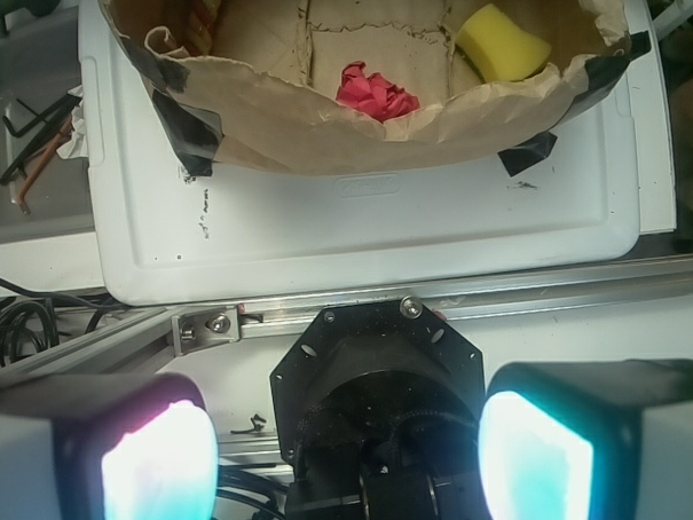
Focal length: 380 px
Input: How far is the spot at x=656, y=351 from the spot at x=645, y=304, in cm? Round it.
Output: The distance is about 4 centimeters.
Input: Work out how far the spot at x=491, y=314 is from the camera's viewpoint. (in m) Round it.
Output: Roughly 0.27 meters.
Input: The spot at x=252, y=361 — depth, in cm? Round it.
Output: Roughly 27 centimeters from the viewpoint.
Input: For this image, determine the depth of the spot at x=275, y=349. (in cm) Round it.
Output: Approximately 27 centimeters.
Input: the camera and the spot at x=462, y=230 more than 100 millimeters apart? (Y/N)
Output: Y
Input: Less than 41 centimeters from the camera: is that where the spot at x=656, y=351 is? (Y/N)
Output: Y
